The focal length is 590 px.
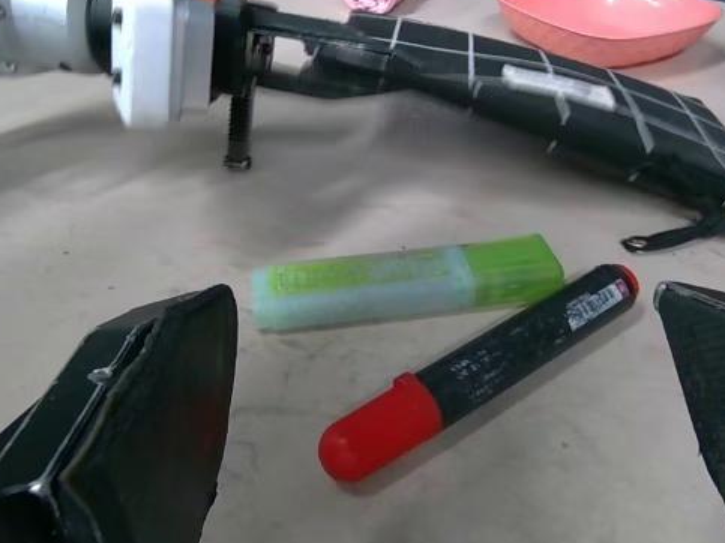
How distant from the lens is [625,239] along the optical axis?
0.241 m

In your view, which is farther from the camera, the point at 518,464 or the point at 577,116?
the point at 577,116

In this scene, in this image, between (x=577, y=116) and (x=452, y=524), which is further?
(x=577, y=116)

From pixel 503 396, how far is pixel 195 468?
125 millimetres

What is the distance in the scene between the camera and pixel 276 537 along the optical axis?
0.496 ft

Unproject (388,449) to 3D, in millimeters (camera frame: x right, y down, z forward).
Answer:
(7, 48, 163)

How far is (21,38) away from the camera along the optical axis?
0.768 ft

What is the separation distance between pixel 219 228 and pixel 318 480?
0.416ft

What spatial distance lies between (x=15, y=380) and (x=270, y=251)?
0.099 meters

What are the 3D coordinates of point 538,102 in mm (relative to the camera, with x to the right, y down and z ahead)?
(75, -72, 246)

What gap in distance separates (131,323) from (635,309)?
186 mm

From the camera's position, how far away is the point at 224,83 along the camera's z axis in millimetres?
244

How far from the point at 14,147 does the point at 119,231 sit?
0.366ft

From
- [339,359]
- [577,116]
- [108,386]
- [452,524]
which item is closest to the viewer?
[108,386]

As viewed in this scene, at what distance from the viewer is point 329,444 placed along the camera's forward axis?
0.162 m

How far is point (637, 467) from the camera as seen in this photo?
16.2cm

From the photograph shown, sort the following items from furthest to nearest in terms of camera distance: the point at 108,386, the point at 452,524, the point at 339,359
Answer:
the point at 339,359 → the point at 452,524 → the point at 108,386

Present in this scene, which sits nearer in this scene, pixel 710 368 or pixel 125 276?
pixel 710 368

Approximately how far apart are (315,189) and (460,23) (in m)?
0.274

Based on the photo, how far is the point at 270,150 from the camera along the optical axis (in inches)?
11.91

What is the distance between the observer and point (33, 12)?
228 mm

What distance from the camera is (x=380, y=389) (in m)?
0.187

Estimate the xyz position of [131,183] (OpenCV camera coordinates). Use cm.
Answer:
(-11.0, -4.2, 28.2)
